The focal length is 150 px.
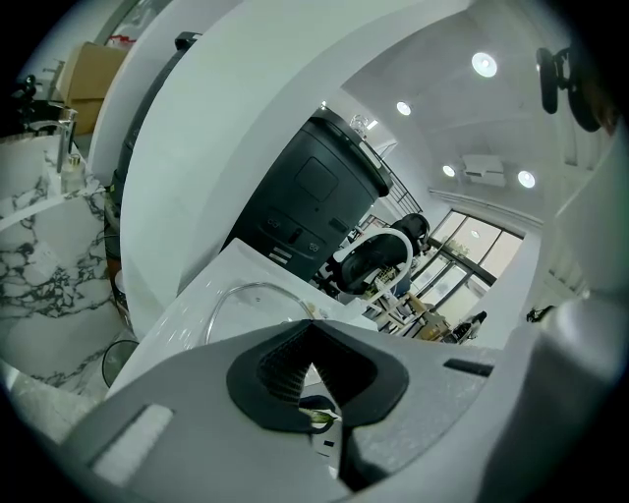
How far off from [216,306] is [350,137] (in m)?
0.642

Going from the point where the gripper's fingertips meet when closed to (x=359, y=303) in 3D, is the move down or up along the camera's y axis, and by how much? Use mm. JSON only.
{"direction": "down", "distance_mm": 130}

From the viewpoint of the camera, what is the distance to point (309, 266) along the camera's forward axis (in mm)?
811

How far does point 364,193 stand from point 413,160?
5815mm

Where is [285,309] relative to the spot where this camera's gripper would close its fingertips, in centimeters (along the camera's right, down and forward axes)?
(-8.3, 12.0, 28.4)

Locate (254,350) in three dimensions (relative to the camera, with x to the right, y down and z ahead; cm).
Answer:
(-3.0, 5.2, 6.4)

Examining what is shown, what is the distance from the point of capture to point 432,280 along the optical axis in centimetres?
442.2

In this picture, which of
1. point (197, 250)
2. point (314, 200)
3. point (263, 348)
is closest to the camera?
point (263, 348)

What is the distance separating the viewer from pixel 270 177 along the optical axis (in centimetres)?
54.5

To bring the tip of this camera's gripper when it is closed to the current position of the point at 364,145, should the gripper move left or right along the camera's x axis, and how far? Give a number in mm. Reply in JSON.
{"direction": "right", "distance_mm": 186}

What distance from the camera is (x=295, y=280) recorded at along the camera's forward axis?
49.2cm

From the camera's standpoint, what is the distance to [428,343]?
0.061 metres

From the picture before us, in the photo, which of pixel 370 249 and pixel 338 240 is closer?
pixel 338 240

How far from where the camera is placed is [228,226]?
41.5cm

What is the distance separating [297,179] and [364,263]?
0.822 m

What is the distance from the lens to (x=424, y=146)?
377.3 cm

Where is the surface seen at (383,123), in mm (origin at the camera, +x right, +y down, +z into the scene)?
(2403, -4210, 3829)

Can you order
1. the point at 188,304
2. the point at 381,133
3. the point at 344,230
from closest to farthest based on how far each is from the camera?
the point at 188,304
the point at 344,230
the point at 381,133

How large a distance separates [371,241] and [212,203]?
1045mm

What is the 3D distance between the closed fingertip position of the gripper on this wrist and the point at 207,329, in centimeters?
23.9

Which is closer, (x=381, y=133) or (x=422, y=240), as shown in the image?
(x=422, y=240)

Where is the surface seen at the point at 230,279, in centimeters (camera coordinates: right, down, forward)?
(-19.6, 7.5, 32.6)

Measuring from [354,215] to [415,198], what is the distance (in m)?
6.135

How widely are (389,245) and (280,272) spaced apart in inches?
34.04

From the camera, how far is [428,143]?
361.0 centimetres

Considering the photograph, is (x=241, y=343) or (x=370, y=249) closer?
(x=241, y=343)

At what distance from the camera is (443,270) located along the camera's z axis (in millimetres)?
4238
